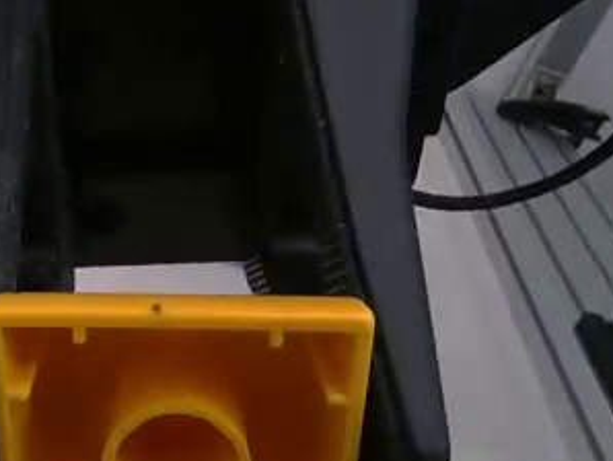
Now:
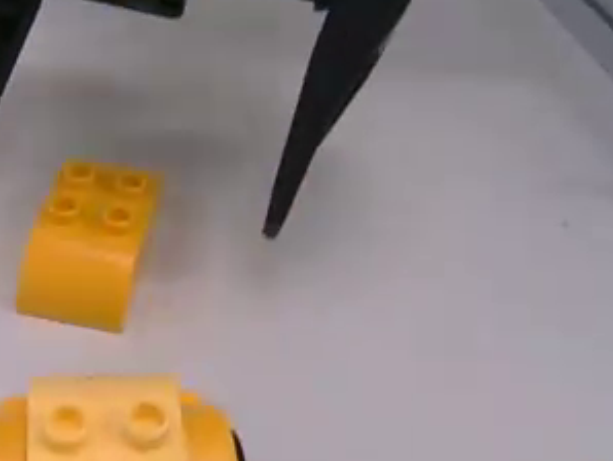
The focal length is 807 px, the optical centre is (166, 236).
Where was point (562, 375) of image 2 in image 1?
out of view
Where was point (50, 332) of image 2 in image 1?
out of view
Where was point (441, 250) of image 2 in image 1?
out of view
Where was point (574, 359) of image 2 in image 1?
out of view
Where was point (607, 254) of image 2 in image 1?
out of view
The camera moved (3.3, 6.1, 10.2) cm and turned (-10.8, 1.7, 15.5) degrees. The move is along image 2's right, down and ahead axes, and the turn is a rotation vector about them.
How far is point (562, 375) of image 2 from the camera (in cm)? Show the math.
In image 1: out of view, so can't triangulate
Depth by eye ≈ 23.7 cm
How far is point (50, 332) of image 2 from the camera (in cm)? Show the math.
In image 1: out of view, so can't triangulate
Depth by eye ≈ 23.1 cm
